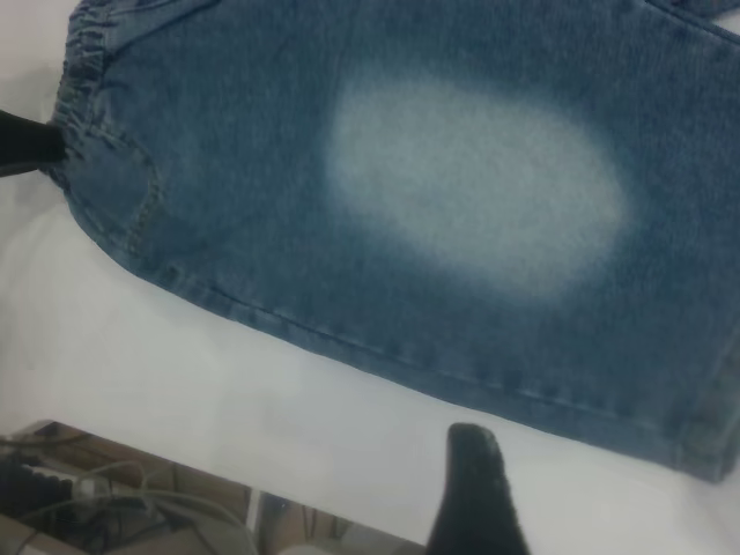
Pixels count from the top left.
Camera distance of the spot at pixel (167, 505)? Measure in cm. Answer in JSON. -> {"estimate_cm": 138.8}
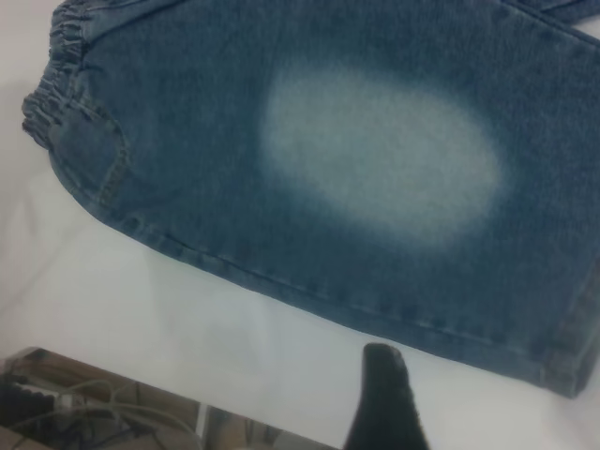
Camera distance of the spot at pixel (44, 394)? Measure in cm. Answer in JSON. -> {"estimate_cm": 152.7}
